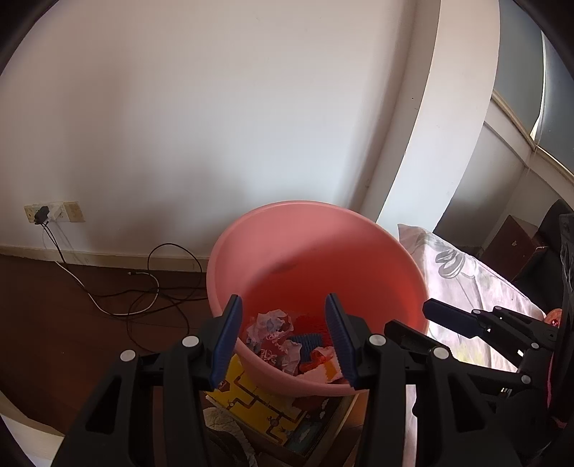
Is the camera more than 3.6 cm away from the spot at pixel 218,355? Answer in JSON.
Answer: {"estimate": true}
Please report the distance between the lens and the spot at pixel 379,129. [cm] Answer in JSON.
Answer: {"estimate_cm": 51.5}
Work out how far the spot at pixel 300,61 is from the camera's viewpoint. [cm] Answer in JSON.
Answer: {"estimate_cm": 37.9}
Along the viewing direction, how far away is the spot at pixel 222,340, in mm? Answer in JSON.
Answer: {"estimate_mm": 82}
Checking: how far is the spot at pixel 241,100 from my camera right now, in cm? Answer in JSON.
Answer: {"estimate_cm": 43.3}
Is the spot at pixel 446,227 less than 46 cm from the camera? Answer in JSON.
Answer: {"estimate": false}
